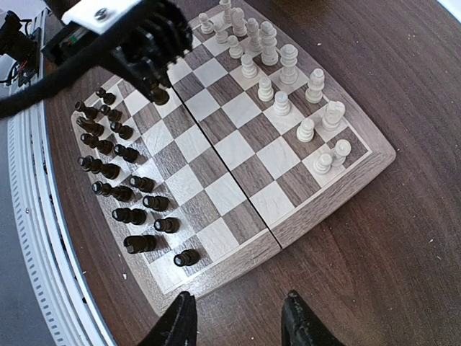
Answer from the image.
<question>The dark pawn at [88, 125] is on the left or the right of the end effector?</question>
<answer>left</answer>
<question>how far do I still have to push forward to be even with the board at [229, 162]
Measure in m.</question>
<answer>0.149</answer>
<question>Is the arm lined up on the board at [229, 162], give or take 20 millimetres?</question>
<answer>yes</answer>
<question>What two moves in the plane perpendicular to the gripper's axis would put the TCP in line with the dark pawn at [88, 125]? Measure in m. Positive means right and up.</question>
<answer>(-0.167, 0.037)</answer>
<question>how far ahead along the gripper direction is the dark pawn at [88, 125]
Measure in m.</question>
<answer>0.179</answer>
